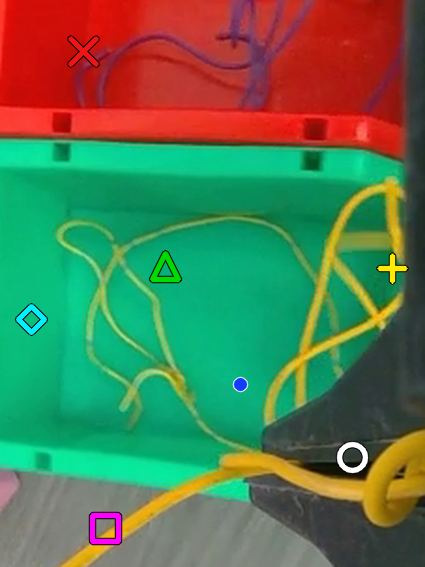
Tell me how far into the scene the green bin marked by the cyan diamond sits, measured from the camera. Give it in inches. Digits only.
13.3
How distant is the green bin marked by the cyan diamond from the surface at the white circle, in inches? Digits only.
10.1
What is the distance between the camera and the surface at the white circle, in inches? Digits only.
3.8
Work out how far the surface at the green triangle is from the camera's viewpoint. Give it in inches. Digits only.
14.5
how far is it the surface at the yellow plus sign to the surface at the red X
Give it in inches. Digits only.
6.5
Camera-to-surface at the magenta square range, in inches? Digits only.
14.4
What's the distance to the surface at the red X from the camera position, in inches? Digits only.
15.0
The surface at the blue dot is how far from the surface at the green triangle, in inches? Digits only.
2.4
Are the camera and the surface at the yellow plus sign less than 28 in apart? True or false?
true
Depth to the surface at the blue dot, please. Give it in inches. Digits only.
14.0
